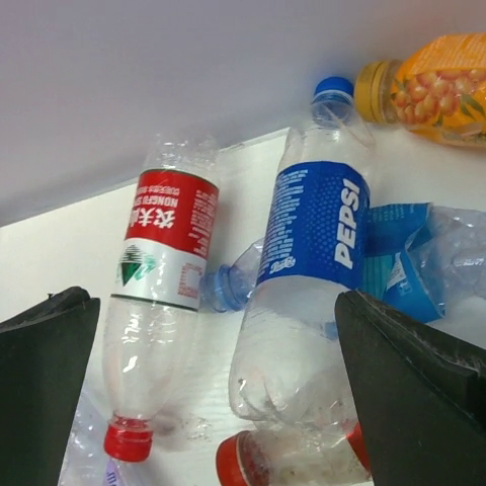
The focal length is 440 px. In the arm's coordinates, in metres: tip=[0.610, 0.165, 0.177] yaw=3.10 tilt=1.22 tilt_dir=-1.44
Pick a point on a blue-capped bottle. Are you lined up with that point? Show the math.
Blue-capped bottle: pixel (291, 390)
Going straight down, the gripper lands at: (276, 319)
Error right in the picture ≈ 0.006 m
Error up in the picture ≈ -0.032 m
Picture right, in the arm's axes = (cos(yaw), sin(yaw)) = (cos(3.10), sin(3.10)) = (-0.999, 0.042)
Picture up, in the arm's axes = (-sin(yaw), cos(yaw)) = (-0.042, -0.999)
Move = error right × picture right + error up × picture up = 0.006 × (-0.999, 0.042) + (-0.032) × (-0.042, -0.999) = (-0.005, 0.032) m
New position = tip + move = (0.610, 0.165) + (-0.005, 0.032) = (0.605, 0.197) m
Distance to move = √((-0.005)² + 0.032²) = 0.032 m
Lined up (within 0.02 m)? 0.032 ≥ 0.02, so no
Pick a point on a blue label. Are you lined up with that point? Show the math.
Blue label: pixel (320, 203)
Going straight down, the gripper lands at: (276, 319)
Error right in the picture ≈ 0.020 m
Error up in the picture ≈ 0.064 m
Picture right, in the arm's axes = (cos(yaw), sin(yaw)) = (cos(3.10), sin(3.10)) = (-0.999, 0.042)
Picture up, in the arm's axes = (-sin(yaw), cos(yaw)) = (-0.042, -0.999)
Move = error right × picture right + error up × picture up = 0.020 × (-0.999, 0.042) + 0.064 × (-0.042, -0.999) = (-0.023, -0.063) m
New position = tip + move = (0.610, 0.165) + (-0.023, -0.063) = (0.587, 0.102) m
Distance to move = √((-0.023)² + (-0.063)²) = 0.067 m
Lined up (within 0.02 m)? 0.067 ≥ 0.02, so no
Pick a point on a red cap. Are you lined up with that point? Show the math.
Red cap: pixel (130, 434)
Going straight down, the gripper lands at: (276, 319)
Error right in the picture ≈ -0.121 m
Error up in the picture ≈ -0.061 m
Picture right, in the arm's axes = (cos(yaw), sin(yaw)) = (cos(3.10), sin(3.10)) = (-0.999, 0.042)
Picture up, in the arm's axes = (-sin(yaw), cos(yaw)) = (-0.042, -0.999)
Move = error right × picture right + error up × picture up = -0.121 × (-0.999, 0.042) + (-0.061) × (-0.042, -0.999) = (0.123, 0.056) m
New position = tip + move = (0.610, 0.165) + (0.123, 0.056) = (0.733, 0.221) m
Distance to move = √(0.123² + 0.056²) = 0.135 m
Lined up (within 0.02 m)? 0.135 ≥ 0.02, so no
